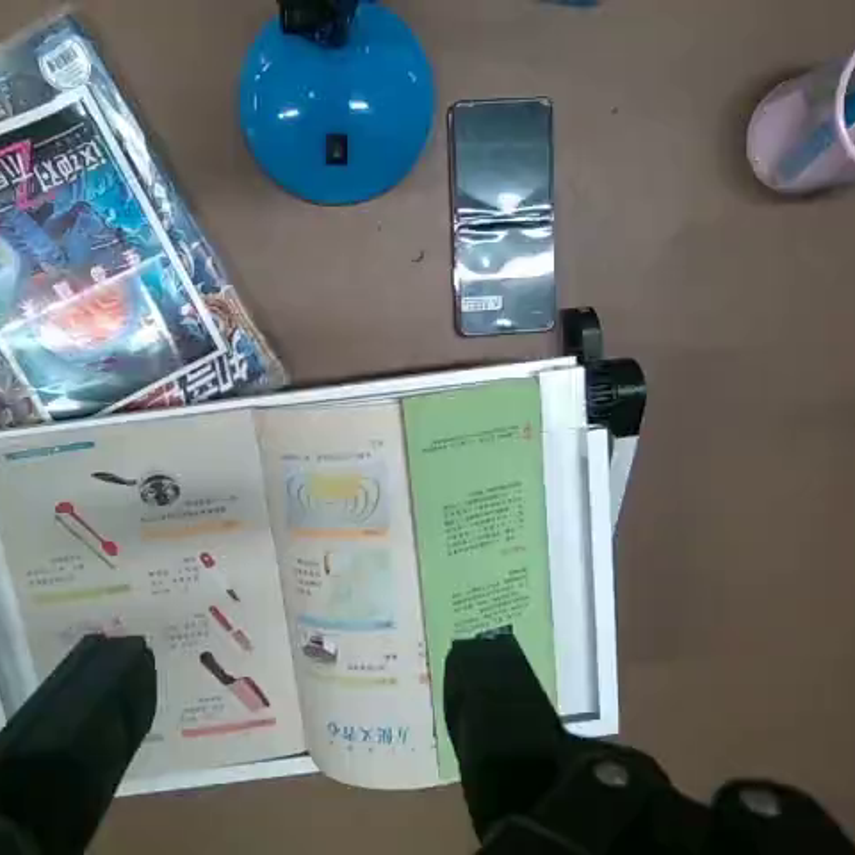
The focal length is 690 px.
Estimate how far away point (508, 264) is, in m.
0.514
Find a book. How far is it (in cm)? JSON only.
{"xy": [307, 554], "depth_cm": 40.8}
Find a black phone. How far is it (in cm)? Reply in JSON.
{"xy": [506, 216], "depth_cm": 50.7}
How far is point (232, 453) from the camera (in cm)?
41.4
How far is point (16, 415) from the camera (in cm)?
52.9
